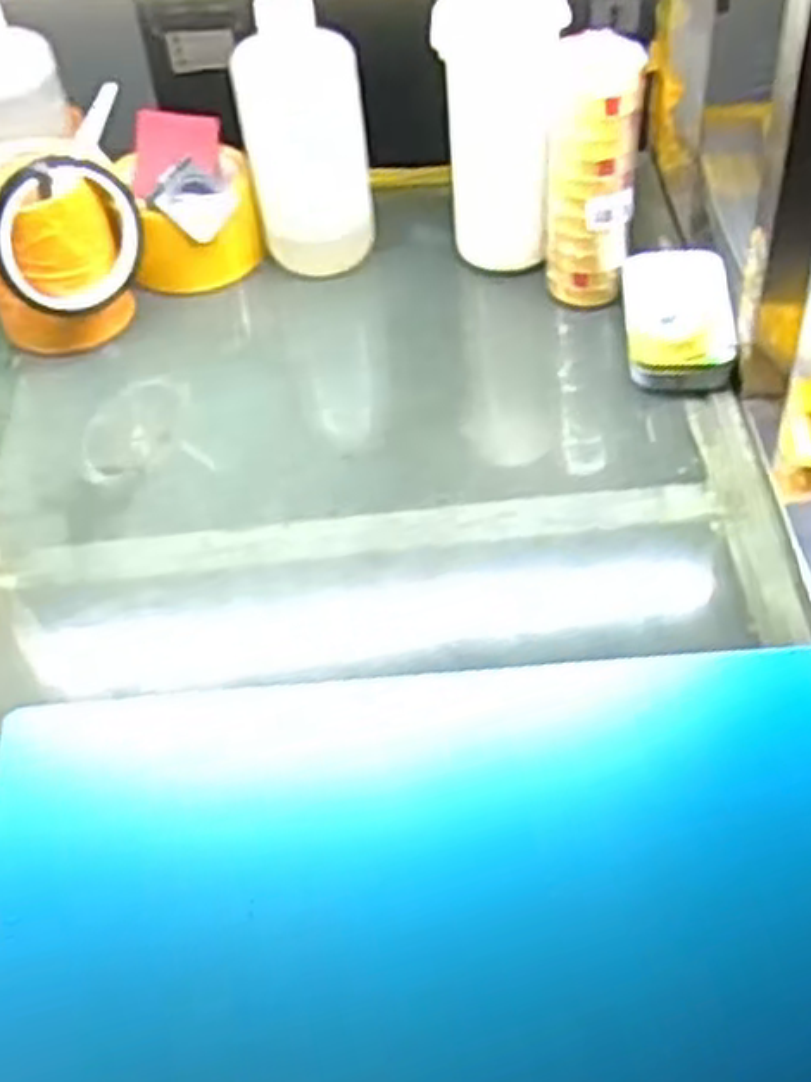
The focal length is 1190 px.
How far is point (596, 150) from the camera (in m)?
0.68
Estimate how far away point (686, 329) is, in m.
0.72
